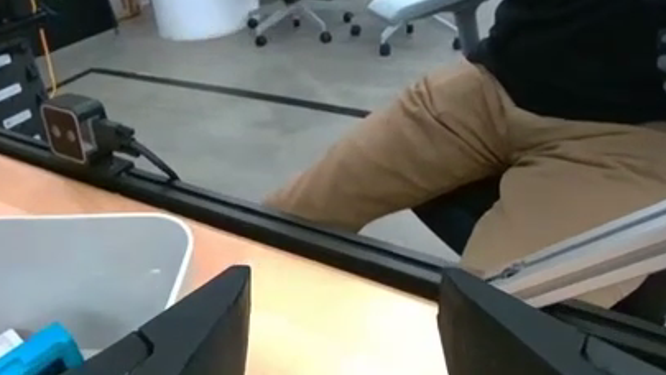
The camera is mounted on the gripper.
<question>Estimate how far from the lens the spot at (18, 175) is.</question>
<answer>0.43 metres</answer>
<question>At what distance from the camera does the spot at (84, 78) appear?</question>
<answer>3.21 metres</answer>
<question>Determine whether the spot at (176, 129) is positioned farther from the camera than the spot at (423, 60). Answer yes or no.</question>
<answer>no</answer>
<question>So how far away from us is the spot at (55, 76) in this picture?</question>
<answer>3.24 metres</answer>
